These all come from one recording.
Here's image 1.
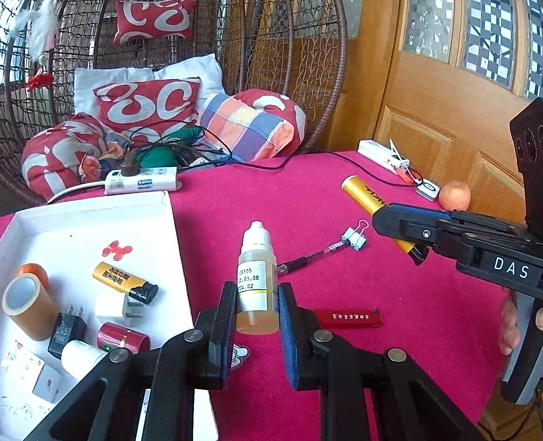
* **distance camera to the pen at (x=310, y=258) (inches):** 11.9
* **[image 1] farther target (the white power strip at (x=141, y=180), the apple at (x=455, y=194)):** apple
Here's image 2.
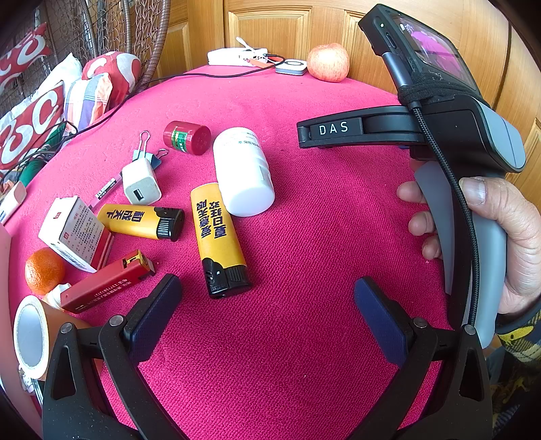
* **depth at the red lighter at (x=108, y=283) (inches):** 3.7
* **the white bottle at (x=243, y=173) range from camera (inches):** 4.7
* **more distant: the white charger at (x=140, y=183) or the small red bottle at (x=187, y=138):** small red bottle
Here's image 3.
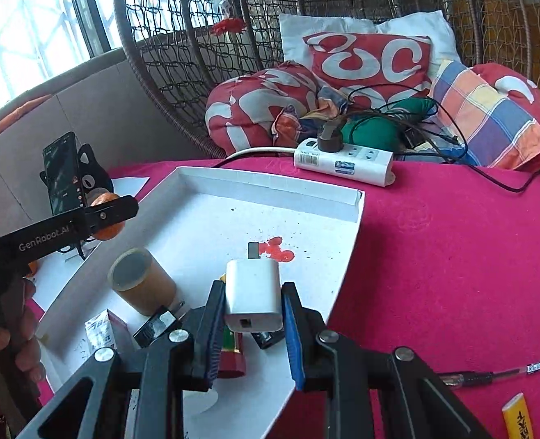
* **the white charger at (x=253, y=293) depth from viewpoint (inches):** 4.3
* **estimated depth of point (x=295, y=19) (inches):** 24.7
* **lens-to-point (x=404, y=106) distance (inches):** 18.8
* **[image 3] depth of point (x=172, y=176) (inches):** 13.0
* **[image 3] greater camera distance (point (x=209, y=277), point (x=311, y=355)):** point (x=209, y=277)
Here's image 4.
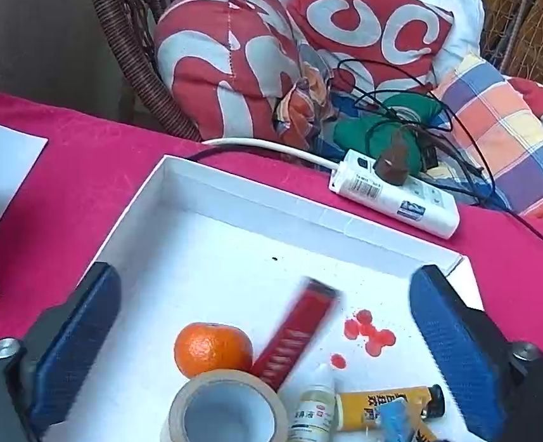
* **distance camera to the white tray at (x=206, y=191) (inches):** 11.0
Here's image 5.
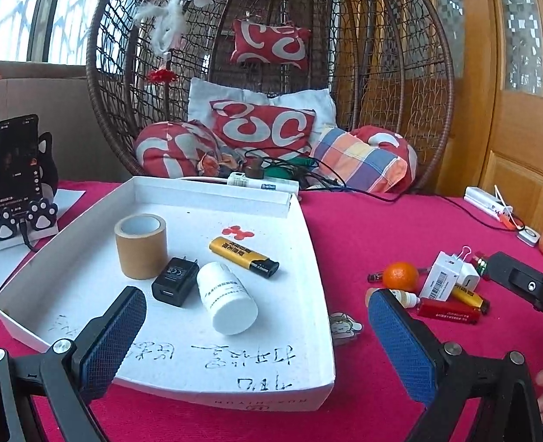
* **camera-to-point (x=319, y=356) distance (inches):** 6.5
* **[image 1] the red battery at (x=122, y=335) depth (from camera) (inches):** 6.1
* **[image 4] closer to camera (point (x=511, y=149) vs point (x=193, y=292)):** point (x=193, y=292)
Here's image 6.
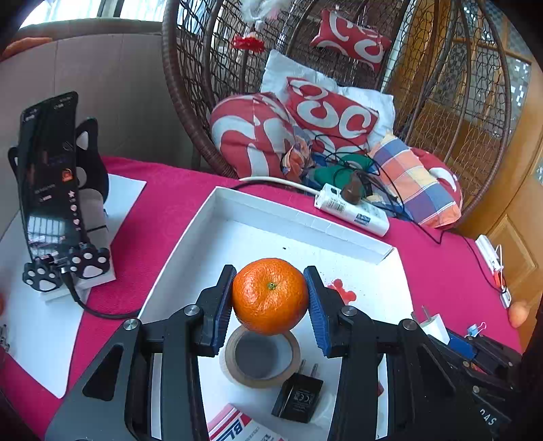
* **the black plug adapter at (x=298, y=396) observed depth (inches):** 4.6
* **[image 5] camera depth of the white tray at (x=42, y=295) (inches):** 6.8
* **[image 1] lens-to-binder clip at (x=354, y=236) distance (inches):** 13.4
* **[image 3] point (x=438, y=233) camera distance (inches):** 8.7
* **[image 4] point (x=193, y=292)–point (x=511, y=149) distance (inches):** 20.6
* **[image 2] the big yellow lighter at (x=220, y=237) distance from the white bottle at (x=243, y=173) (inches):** 1.6
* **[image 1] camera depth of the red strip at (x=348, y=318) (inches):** 9.0
